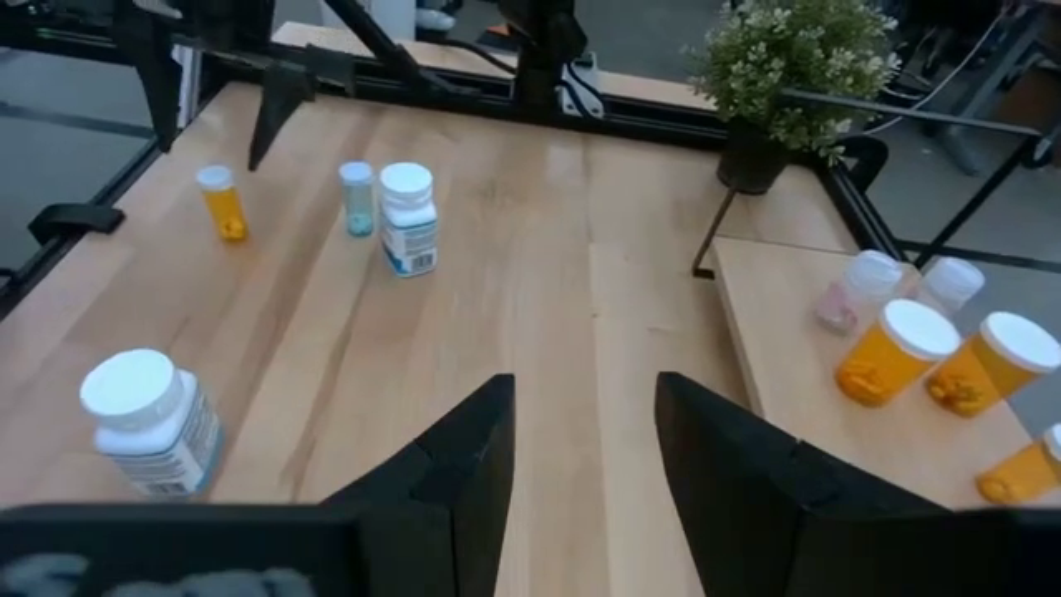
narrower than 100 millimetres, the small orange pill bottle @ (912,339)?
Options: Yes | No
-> Yes
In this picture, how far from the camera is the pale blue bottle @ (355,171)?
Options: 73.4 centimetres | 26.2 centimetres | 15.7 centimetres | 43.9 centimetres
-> 43.9 centimetres
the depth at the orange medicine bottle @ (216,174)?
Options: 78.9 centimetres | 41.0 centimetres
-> 41.0 centimetres
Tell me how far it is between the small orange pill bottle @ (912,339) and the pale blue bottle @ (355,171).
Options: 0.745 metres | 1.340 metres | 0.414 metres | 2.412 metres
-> 0.414 metres
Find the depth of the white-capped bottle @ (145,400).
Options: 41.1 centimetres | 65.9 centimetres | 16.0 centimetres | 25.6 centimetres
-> 25.6 centimetres
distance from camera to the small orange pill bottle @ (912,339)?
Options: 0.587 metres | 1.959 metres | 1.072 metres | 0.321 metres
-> 0.321 metres
